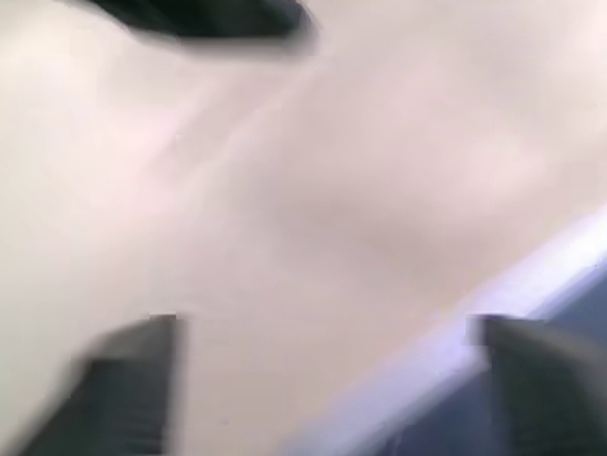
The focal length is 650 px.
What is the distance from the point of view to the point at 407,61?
207mm

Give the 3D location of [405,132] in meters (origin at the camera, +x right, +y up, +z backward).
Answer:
(0.029, 0.027, -0.192)

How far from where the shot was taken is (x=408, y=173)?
0.183 m

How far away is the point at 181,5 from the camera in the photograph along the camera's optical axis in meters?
0.125

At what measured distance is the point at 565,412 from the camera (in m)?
0.075

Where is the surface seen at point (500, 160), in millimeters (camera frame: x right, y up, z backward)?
(54, 18, -184)

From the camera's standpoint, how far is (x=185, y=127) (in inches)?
7.75

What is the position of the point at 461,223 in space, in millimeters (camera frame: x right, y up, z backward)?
(41, 1, -172)

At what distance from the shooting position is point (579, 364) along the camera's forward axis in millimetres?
76

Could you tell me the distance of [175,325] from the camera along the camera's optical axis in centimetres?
10.2

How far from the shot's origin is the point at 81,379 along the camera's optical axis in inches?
3.07

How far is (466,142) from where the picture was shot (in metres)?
0.188
